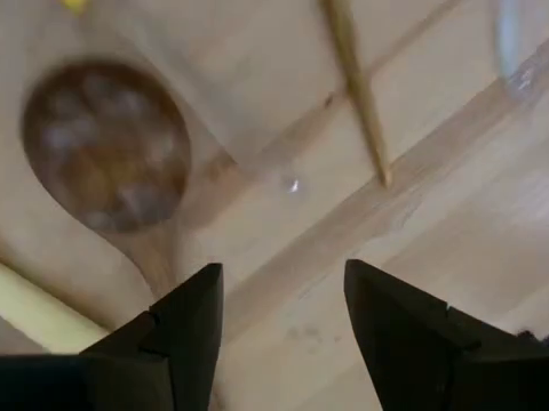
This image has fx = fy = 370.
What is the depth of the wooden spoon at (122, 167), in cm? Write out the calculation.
True size ≈ 6.3 cm
Opposite edges: (75, 217), (179, 109)
Size in the image = √((179 - 75)² + (217 - 109)²) = 150 px
Depth = focal length · true size / size in the image = 370 · 6.3 / 150 = 15.5 cm
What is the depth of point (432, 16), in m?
0.153
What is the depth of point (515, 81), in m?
0.170
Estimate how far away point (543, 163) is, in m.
0.190
